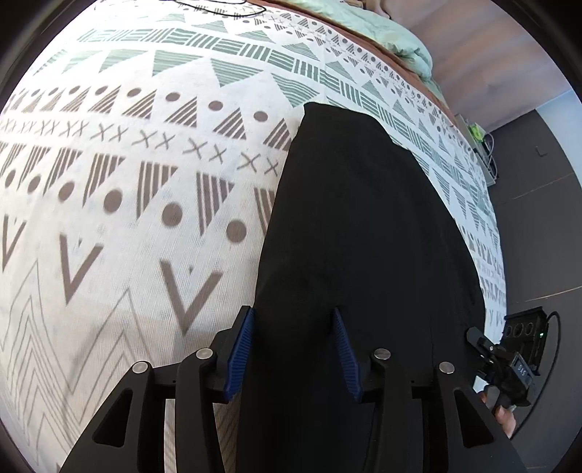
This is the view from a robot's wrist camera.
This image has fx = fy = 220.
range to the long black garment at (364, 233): 168 mm
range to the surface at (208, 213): 149 mm
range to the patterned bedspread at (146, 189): 132 mm
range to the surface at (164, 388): 62 mm
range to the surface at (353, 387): 68 mm
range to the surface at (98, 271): 106 mm
